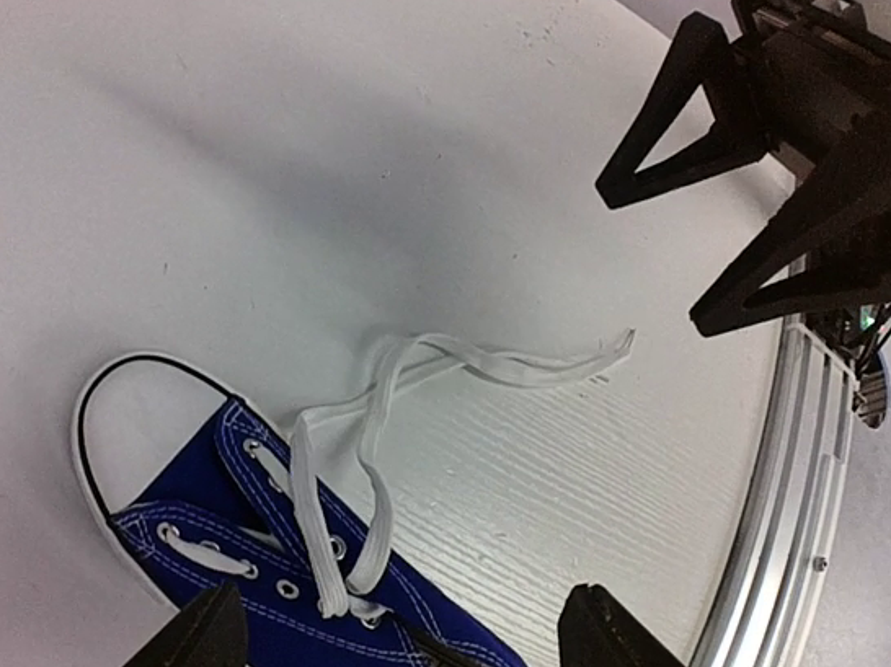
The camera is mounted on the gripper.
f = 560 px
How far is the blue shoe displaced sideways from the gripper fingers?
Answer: left 8.1 centimeters
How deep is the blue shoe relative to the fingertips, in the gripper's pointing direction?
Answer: 8.8 centimeters
